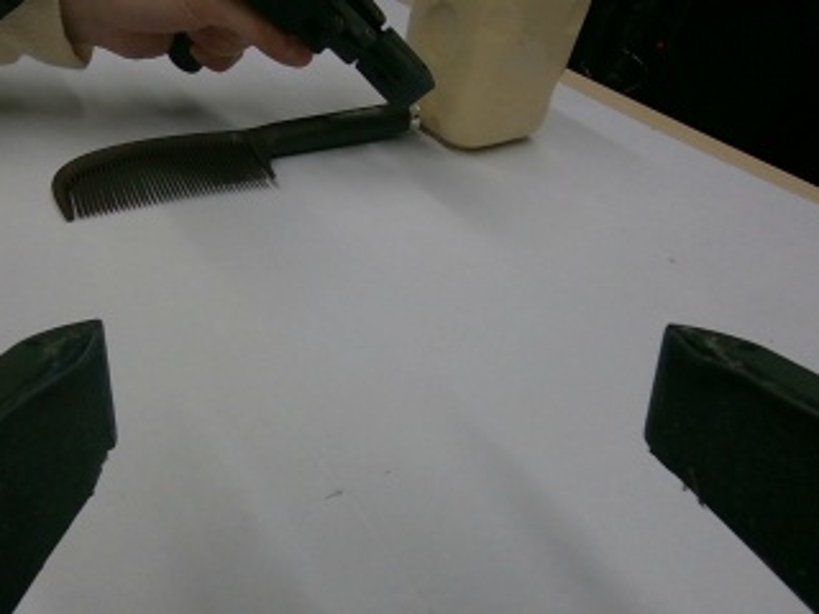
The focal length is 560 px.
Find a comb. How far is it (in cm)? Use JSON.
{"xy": [165, 170], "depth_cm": 29.0}
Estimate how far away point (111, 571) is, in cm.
14.7
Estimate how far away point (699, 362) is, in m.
0.08
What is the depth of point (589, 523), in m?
0.17
